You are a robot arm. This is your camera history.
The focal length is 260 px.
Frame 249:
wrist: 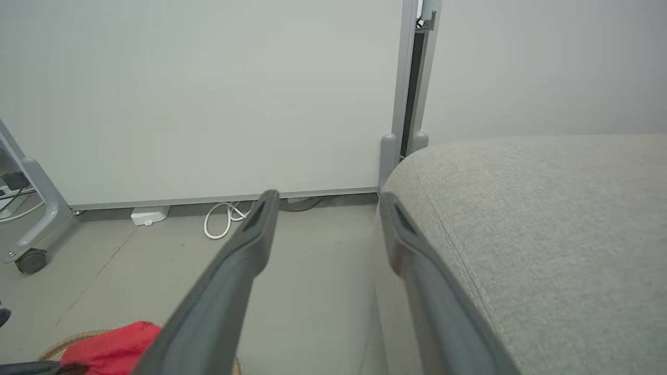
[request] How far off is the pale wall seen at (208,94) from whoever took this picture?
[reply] 0.578 m
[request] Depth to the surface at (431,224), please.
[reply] 0.251 m
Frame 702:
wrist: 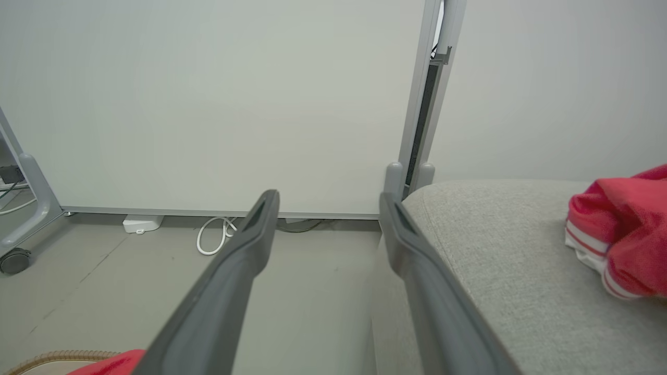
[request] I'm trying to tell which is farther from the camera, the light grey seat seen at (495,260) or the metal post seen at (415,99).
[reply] the metal post
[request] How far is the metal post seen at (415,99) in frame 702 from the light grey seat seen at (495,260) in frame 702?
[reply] 0.437 m
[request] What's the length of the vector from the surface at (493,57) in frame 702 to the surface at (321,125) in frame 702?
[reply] 0.389 m
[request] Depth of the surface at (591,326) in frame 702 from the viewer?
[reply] 0.154 m
